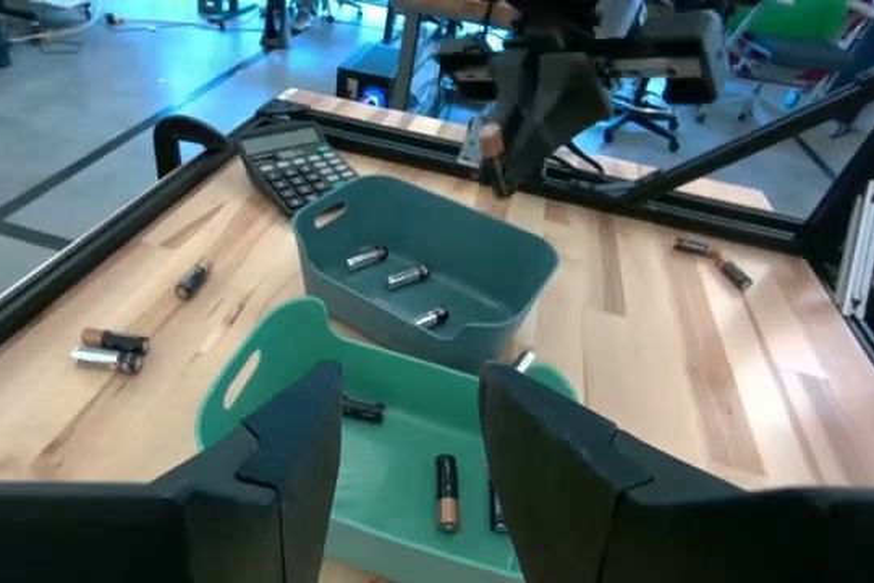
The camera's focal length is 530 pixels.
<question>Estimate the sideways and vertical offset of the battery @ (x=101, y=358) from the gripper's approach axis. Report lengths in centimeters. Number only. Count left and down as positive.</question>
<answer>(21, 12)</answer>
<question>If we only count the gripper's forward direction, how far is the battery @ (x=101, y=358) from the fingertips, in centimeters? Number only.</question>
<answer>25</answer>
